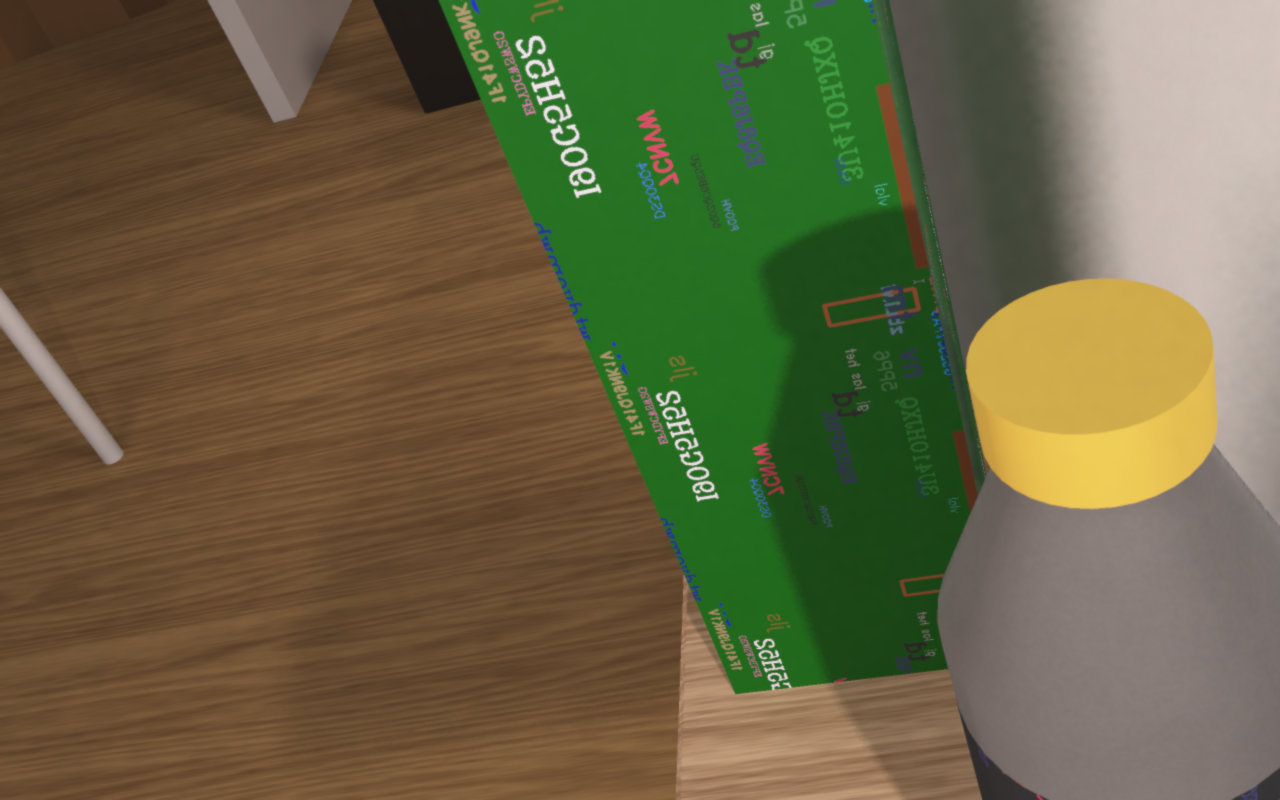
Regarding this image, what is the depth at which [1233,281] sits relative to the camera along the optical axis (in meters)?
0.24

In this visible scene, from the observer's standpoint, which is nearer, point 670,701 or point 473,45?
point 473,45

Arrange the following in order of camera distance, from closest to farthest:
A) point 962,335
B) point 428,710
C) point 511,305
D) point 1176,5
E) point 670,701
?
point 1176,5 < point 962,335 < point 670,701 < point 428,710 < point 511,305

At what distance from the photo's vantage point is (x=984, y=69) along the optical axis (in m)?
0.29

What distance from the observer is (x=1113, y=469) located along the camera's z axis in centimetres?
16.7

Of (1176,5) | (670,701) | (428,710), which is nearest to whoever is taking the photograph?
(1176,5)

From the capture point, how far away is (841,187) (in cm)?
25.1

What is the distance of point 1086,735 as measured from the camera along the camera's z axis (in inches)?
7.37

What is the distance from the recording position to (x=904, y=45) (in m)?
0.33

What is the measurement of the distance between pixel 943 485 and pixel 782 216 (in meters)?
0.08

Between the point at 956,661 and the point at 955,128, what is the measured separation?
0.16 meters

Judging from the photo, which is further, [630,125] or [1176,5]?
[630,125]

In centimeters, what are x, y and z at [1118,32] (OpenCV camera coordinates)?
(8.4, -6.5, 24.1)

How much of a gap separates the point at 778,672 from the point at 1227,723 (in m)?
0.17

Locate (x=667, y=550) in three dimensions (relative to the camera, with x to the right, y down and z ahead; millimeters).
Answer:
(28, 153, 1399)

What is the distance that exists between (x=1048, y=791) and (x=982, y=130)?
0.16 metres

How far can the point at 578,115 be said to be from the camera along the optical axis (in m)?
0.24

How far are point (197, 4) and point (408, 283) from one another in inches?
63.14

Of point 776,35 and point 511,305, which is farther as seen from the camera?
point 511,305

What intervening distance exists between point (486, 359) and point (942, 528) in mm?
1470

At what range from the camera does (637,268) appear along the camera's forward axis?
0.875 ft

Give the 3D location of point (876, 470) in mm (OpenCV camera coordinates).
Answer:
(51, 15, 297)

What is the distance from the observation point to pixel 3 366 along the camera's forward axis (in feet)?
7.02
